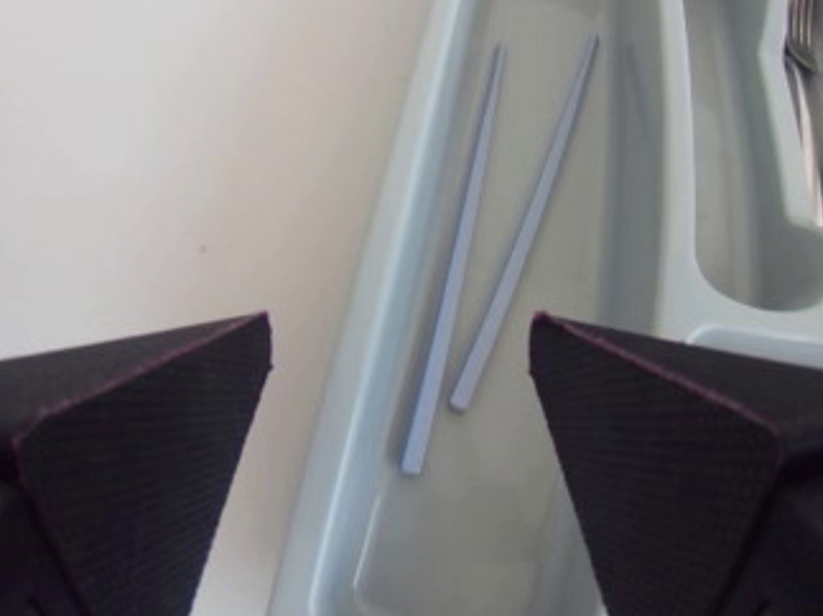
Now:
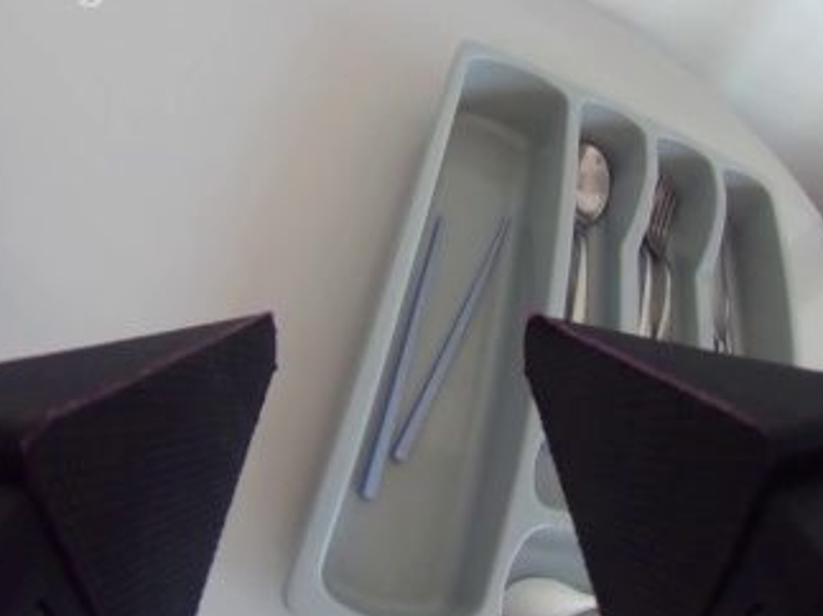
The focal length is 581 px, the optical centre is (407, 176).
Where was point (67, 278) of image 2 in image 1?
[19, 215]
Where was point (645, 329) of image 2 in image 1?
[813, 167]
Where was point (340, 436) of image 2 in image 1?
[328, 386]
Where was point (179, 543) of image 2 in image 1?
on the gripper
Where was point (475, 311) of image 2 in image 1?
[562, 168]
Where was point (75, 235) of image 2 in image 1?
[30, 162]
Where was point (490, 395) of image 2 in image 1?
[596, 292]
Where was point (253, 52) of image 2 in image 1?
out of view
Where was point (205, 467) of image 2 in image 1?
on the gripper
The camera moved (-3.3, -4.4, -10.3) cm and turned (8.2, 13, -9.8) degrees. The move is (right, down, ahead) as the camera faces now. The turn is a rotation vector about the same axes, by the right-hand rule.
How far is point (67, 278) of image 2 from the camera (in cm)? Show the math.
Match in image 1: (19, 215)
Lens distortion: too large to triangulate
Estimated depth ~ 26.9 cm
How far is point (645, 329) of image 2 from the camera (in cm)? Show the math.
Match in image 1: (813, 167)
Lens distortion: too large to triangulate
Estimated depth ~ 34.4 cm
